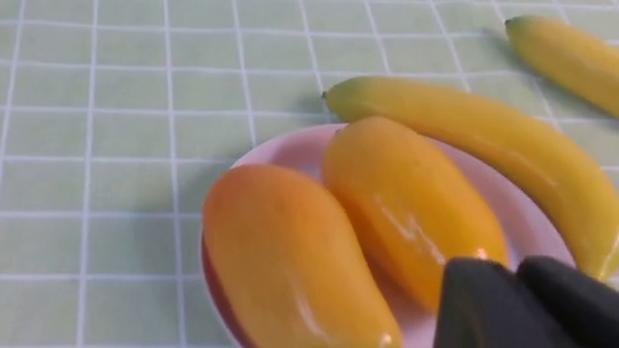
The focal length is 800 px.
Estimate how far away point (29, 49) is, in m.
0.506
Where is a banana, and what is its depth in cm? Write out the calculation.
Pixel: (562, 52)
Edges: (560, 83), (586, 33)
Apparent size = sqrt((586 - 560)**2 + (83 - 33)**2) = 56 px
True size ~ 3.6 cm
Depth = focal length * true size / apparent size = 800 * 3.6 / 56 = 51.4 cm
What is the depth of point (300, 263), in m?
0.329
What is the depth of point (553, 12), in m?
0.575
